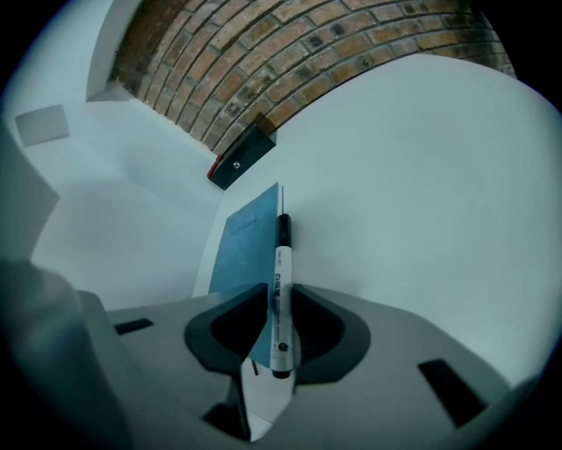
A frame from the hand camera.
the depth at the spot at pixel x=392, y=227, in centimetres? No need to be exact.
8
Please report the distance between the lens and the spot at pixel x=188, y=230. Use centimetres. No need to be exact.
34
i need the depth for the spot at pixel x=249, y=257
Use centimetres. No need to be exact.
16
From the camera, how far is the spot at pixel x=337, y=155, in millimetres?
152
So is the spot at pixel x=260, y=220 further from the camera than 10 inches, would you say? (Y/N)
N
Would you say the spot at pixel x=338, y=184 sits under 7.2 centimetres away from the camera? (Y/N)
N
